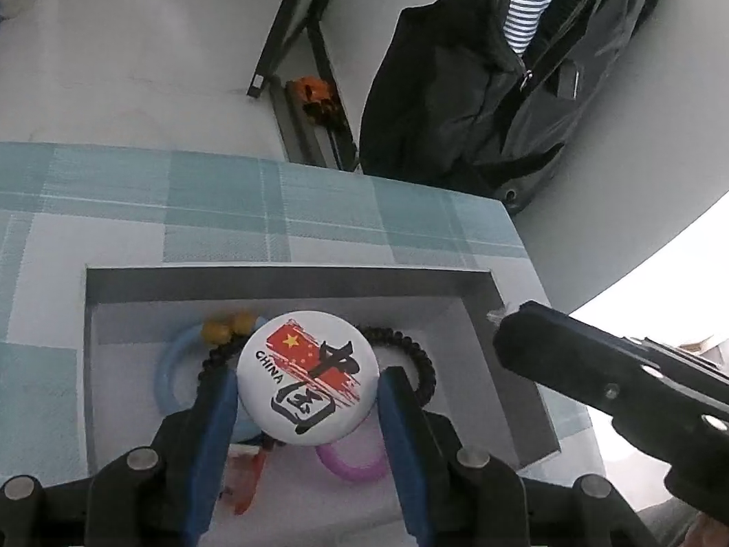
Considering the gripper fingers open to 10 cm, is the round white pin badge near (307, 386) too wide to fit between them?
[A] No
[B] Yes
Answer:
[A]
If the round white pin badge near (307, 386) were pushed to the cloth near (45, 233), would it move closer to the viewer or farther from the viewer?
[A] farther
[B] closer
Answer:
[A]
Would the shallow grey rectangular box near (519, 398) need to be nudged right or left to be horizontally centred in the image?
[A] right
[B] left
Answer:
[B]
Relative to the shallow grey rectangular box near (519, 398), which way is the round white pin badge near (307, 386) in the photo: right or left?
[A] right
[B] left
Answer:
[B]
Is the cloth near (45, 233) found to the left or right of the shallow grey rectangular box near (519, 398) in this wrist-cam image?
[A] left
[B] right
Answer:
[A]
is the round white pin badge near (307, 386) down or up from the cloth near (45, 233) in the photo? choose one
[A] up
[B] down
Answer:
[B]
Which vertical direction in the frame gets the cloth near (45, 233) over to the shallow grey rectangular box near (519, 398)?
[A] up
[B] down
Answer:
[B]
